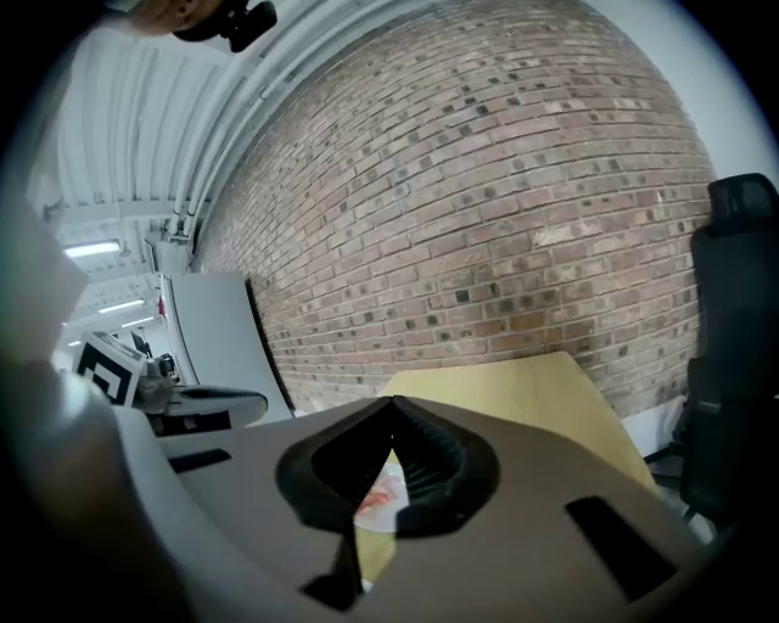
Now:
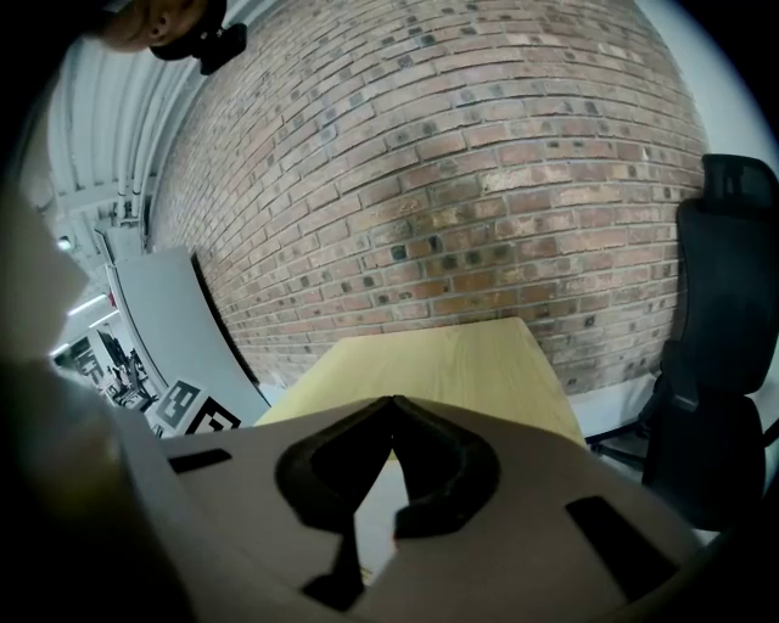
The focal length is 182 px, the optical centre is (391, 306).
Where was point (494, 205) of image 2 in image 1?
[542, 257]
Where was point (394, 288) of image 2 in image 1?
[456, 327]
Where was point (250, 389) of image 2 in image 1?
[286, 414]
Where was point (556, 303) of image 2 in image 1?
[595, 337]
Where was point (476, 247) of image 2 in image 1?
[528, 292]
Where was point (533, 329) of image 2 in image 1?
[578, 361]
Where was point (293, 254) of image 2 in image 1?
[361, 292]
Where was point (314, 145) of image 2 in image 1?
[388, 199]
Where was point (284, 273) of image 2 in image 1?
[348, 307]
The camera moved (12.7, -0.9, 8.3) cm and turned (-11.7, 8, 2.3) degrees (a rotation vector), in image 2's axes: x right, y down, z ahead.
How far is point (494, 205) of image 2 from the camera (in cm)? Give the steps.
Same point in image 1: (542, 257)
Lens distortion: too large to triangulate
Depth: about 37.7 cm
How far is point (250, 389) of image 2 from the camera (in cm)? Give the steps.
Same point in image 1: (286, 414)
Lens distortion: too large to triangulate
Depth: about 112.9 cm
